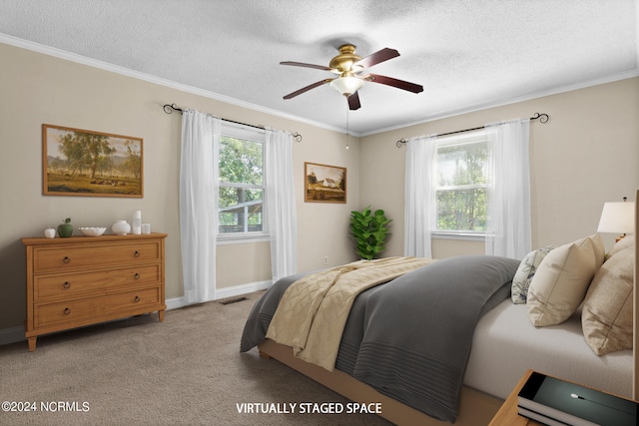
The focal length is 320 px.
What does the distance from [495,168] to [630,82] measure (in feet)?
5.10

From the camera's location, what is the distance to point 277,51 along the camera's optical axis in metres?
3.10

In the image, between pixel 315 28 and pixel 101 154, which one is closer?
pixel 315 28

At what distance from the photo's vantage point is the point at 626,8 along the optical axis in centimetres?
244

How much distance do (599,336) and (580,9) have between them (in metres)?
2.53

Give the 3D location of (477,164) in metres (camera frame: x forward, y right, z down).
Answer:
(4.75, 2.32, -0.72)

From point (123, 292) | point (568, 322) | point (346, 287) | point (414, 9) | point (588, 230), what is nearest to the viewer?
point (568, 322)

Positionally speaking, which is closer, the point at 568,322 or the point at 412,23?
the point at 568,322

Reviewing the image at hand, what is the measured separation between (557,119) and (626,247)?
3196 millimetres

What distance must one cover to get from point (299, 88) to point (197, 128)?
4.42 ft

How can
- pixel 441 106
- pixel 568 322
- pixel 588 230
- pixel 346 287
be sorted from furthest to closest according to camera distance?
pixel 441 106, pixel 588 230, pixel 346 287, pixel 568 322

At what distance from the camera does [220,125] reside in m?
4.26

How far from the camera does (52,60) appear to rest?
3080 millimetres

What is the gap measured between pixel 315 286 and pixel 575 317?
1.42m

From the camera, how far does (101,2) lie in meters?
2.40

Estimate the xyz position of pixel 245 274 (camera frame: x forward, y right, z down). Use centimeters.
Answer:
(459, -105, 88)

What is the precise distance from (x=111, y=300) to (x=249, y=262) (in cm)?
187

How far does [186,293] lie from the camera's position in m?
3.90

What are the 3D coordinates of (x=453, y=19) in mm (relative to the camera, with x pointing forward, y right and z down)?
(2600, 1078, -1554)

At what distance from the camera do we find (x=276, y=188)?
188 inches

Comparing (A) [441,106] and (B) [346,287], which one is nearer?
(B) [346,287]

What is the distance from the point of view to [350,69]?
9.92 feet

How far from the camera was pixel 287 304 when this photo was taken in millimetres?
2266
